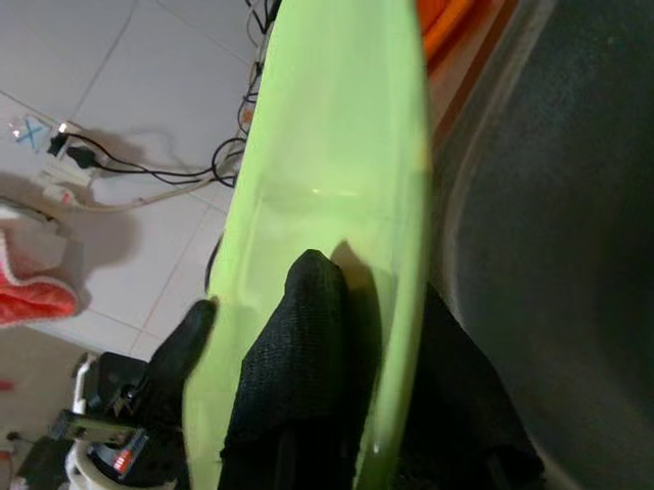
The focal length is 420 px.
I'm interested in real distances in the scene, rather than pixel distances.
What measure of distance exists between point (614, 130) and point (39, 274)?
2.571 feet

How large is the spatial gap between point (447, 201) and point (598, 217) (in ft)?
0.259

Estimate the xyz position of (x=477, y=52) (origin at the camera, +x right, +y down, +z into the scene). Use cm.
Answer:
(8.4, -10.3, 22.4)

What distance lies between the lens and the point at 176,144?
29.64 inches

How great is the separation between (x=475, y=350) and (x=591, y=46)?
0.201m

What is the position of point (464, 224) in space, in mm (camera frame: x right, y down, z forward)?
(62, -7, 182)

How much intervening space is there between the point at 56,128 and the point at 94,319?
344mm

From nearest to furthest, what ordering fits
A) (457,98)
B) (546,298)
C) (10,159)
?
(546,298), (457,98), (10,159)

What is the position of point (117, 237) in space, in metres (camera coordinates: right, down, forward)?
(-0.382, -0.002, 0.741)

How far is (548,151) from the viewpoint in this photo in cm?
19.5

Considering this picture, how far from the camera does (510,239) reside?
0.606 ft

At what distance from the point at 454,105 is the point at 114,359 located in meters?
0.289

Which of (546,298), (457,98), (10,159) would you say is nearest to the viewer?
(546,298)

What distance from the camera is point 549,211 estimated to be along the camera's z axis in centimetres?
19.3

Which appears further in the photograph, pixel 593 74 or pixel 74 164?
pixel 74 164

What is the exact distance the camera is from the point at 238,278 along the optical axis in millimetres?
224

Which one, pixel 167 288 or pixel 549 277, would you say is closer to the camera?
pixel 549 277

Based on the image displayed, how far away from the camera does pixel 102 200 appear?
72.6 cm

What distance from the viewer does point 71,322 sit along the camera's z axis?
0.733m

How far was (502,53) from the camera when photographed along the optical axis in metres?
0.206

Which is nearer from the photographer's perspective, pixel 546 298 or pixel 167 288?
pixel 546 298

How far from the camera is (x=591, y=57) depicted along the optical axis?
197 mm

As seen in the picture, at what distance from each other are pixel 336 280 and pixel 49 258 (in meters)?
0.753
